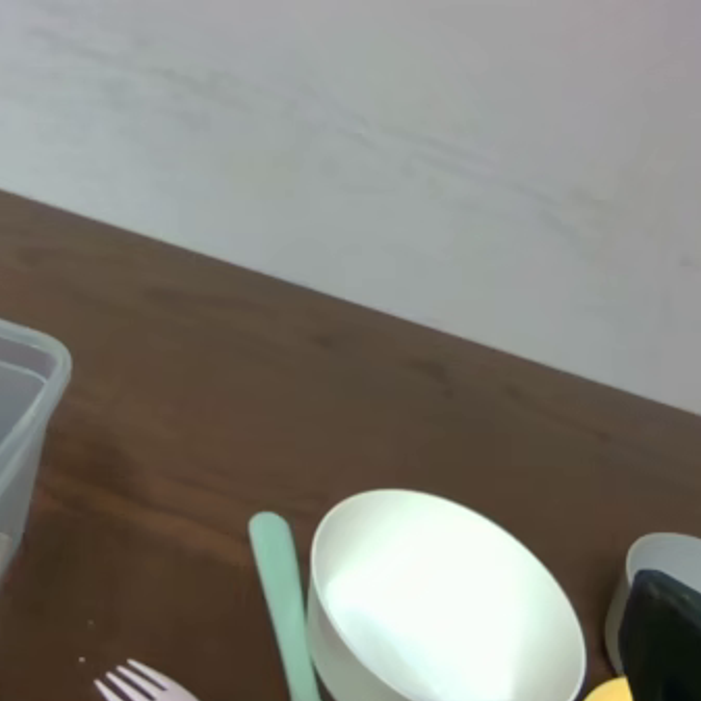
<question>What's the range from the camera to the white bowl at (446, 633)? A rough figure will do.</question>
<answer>Looks like 0.33 m.</answer>
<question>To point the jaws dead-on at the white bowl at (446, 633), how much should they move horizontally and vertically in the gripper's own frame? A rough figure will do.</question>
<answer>0.07 m right and 0.18 m down in the tool frame.</answer>
